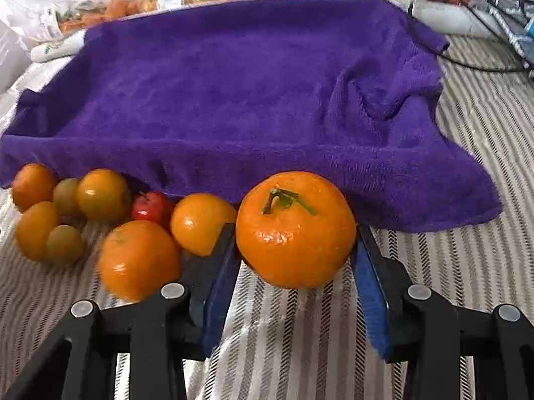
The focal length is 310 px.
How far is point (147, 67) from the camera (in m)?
0.282
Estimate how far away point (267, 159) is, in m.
0.146
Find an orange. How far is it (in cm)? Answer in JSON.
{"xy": [296, 230], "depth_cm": 9.7}
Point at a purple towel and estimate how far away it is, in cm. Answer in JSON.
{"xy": [215, 98], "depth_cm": 23.3}
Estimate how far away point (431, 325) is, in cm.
6.0
